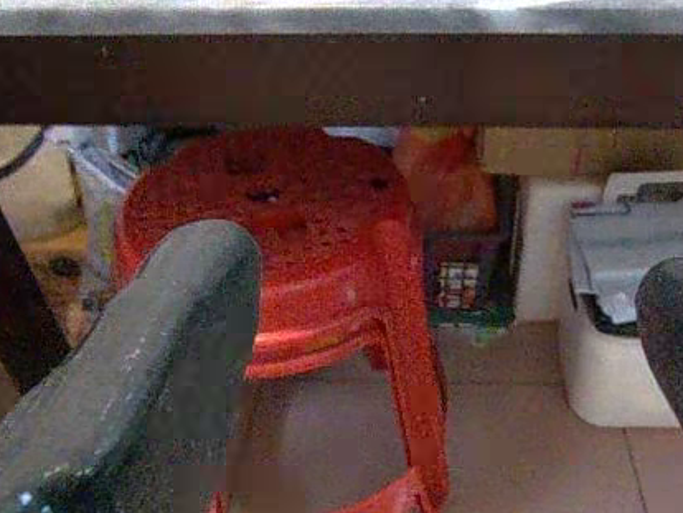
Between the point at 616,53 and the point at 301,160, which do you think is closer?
the point at 616,53

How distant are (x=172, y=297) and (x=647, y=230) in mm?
919

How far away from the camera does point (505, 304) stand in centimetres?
111.1

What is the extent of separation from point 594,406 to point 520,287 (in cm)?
22.0

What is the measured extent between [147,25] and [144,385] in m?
0.35

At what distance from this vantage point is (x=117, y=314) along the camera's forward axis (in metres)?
0.08

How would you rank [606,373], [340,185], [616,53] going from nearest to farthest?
[616,53] < [340,185] < [606,373]

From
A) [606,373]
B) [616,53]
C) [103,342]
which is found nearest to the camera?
[103,342]

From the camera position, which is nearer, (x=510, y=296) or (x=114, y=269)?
(x=114, y=269)

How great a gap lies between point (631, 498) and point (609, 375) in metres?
0.17

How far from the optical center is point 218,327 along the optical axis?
0.09 meters

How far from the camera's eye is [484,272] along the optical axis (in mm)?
1080

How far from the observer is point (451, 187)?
1005 millimetres

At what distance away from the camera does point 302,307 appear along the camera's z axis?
58.7cm

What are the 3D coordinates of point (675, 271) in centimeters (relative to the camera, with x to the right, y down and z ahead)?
(5.0, 0.2, 9.6)

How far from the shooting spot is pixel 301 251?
0.61 metres

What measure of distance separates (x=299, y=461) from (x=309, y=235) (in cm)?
45.9

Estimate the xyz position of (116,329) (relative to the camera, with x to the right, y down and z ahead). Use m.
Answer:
(-0.023, 0.008, 0.074)

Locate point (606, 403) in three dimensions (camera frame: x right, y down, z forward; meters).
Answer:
(0.380, 0.211, 0.933)

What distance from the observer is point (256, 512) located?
91.9cm

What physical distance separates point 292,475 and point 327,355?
40.0 centimetres

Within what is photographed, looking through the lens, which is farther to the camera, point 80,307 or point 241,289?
point 80,307

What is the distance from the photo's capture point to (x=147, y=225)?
2.149ft
